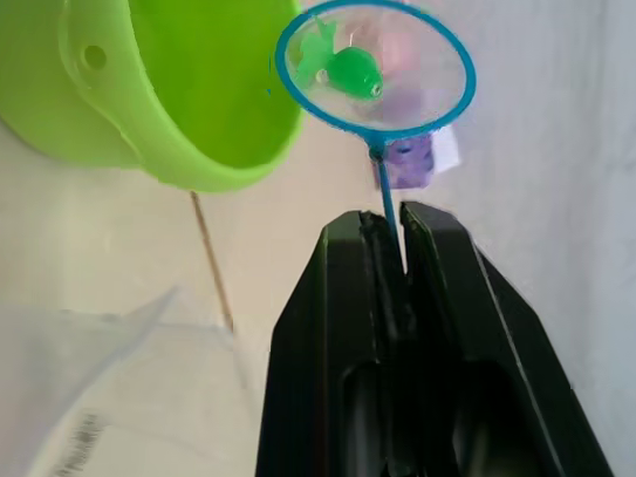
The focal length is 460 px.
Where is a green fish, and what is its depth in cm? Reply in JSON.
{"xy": [349, 70], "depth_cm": 17.1}
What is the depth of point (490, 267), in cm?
6.7
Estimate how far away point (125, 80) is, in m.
0.119
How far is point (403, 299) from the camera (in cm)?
6.8
